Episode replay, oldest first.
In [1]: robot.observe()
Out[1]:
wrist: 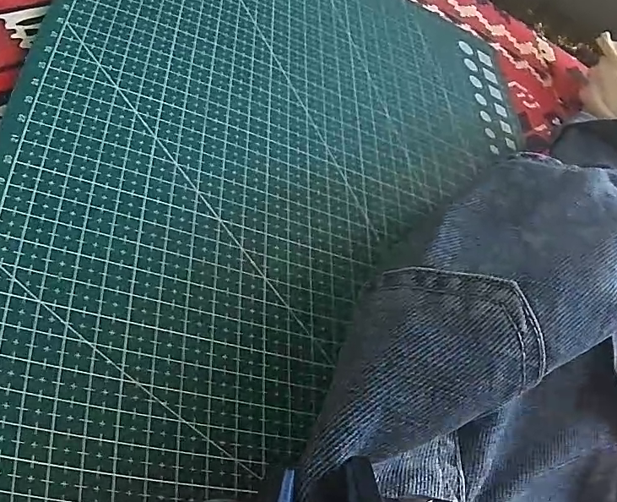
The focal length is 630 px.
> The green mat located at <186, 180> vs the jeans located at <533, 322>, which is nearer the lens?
The jeans.
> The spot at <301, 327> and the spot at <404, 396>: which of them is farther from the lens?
The spot at <301, 327>.
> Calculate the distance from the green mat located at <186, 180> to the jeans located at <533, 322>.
13.6 cm.
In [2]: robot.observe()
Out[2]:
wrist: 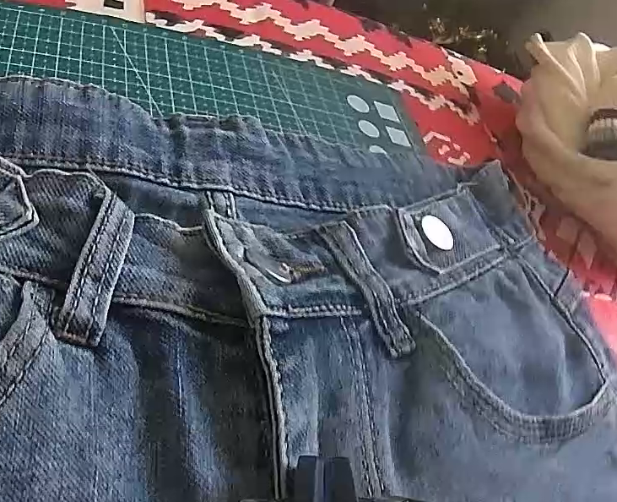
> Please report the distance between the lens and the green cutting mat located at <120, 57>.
25.8 cm.
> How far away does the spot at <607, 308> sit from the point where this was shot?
33.5 cm.
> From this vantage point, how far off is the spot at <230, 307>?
18.7 cm.
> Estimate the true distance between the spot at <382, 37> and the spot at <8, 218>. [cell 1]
26.1 cm.
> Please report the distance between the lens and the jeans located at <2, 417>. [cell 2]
13.2 cm.
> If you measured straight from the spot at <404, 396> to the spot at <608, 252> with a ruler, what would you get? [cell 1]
9.1 cm.
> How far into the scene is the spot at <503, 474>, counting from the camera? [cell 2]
20.1 cm.
